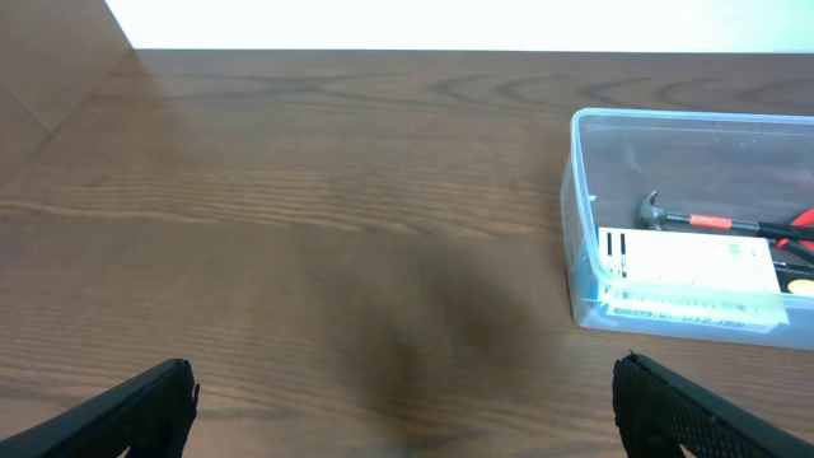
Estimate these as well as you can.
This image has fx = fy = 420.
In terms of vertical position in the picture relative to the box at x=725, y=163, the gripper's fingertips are further down.
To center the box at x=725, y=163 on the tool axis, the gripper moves 311 millimetres to the right and 46 millimetres down.
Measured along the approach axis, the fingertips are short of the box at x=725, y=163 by 320 millimetres.
